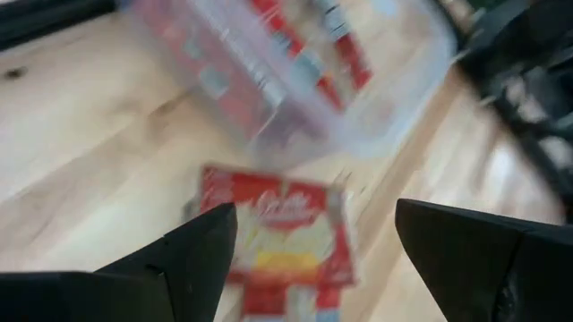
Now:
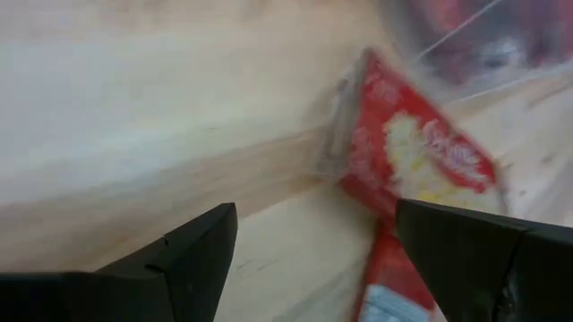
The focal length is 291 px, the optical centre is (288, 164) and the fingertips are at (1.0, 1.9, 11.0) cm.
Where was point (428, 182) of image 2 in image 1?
[263, 243]
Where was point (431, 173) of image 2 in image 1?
[265, 235]
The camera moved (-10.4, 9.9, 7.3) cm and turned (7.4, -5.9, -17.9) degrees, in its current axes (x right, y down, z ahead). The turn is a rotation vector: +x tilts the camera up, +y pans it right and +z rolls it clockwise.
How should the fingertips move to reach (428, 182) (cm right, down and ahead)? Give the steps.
Match in image 1: (263, 243)
Lens distortion: small
Without the rotation = (263, 243) rotated by (-7.4, 5.9, 17.9) degrees = (262, 276)
Shift in x = 262 - 428 = -166 px
Pixels from centre = 262 - 288 = -26 px
Depth = (focal length * move right - pixels from centre * move ahead) / shift = (291 * (-10.4) - (-26) * 7.3) / (-166) = (-3026.4 - (-189.8)) / (-166) = -2836.6 / (-166) = 17.1 cm
Right of the camera = (x - centre x) * depth / focal length = (428 - 288) * 17.1 / 291 = 8.2 cm
Down from the camera = (y - centre y) * depth / focal length = (182 - 164) * 17.1 / 291 = 1.1 cm
Offset = (right, down, depth) - fingertips = (8.2, 1.1, 17.1) - (1.0, 1.9, 11.0) = (7.2, -0.8, 6.1) cm
If I closed now, would that point be between the fingertips? no
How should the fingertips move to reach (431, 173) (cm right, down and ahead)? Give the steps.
Match in image 1: (265, 235)
Lens distortion: small
Without the rotation = (265, 235) rotated by (-7.4, 5.9, 17.9) degrees = (267, 269)
Shift in x = 267 - 431 = -164 px
Pixels from centre = 267 - 288 = -21 px
Depth = (focal length * move right - pixels from centre * move ahead) / shift = (291 * (-10.4) - (-21) * 7.3) / (-164) = (-3026.4 - (-153.3)) / (-164) = -2873.1 / (-164) = 17.5 cm
Right of the camera = (x - centre x) * depth / focal length = (431 - 288) * 17.5 / 291 = 8.6 cm
Down from the camera = (y - centre y) * depth / focal length = (173 - 164) * 17.5 / 291 = 0.5 cm
Offset = (right, down, depth) - fingertips = (8.6, 0.5, 17.5) - (1.0, 1.9, 11.0) = (7.6, -1.4, 6.5) cm
If I closed now, would that point be between the fingertips? no
